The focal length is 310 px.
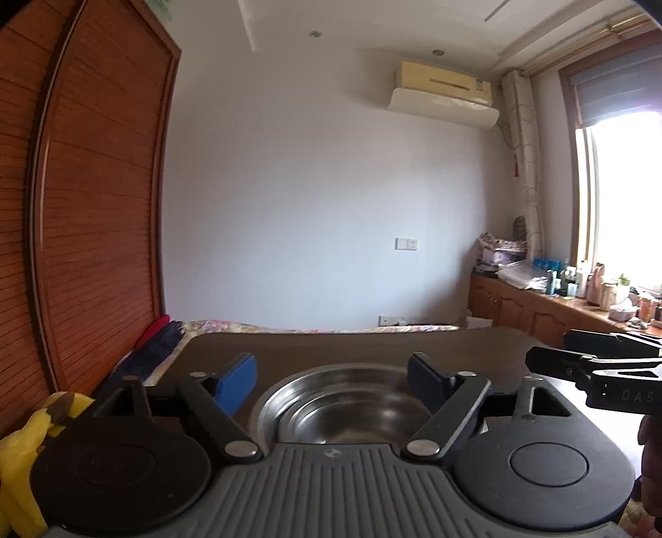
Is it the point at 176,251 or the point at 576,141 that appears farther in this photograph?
the point at 176,251

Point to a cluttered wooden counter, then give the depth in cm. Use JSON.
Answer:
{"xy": [579, 306], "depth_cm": 122.3}

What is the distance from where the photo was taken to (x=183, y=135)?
1.876m

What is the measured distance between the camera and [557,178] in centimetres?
162.1

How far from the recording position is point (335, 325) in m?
2.249

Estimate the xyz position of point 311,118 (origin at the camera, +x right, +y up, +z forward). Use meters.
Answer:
(-0.174, 1.193, 1.946)

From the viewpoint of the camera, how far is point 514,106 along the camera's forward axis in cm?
174.3

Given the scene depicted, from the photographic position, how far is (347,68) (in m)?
1.880

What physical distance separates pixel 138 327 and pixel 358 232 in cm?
153.9

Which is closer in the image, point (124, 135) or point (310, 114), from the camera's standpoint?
point (124, 135)

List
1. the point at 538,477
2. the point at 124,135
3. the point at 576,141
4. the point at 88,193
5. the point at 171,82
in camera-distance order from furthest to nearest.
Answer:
the point at 576,141, the point at 171,82, the point at 124,135, the point at 88,193, the point at 538,477

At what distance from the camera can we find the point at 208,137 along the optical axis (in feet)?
6.240

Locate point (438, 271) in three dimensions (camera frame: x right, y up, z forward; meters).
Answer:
(0.760, 0.131, 2.231)

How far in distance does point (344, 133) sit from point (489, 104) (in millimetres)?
1155

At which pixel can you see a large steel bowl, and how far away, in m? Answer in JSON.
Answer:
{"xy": [348, 374], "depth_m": 0.254}

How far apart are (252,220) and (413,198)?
3.748 feet

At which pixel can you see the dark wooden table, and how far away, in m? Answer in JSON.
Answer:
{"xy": [331, 345], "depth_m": 0.513}

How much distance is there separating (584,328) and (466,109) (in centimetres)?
163.8

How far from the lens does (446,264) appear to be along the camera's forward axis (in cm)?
222.4

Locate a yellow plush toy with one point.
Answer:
(25, 451)

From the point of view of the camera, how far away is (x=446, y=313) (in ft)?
7.543
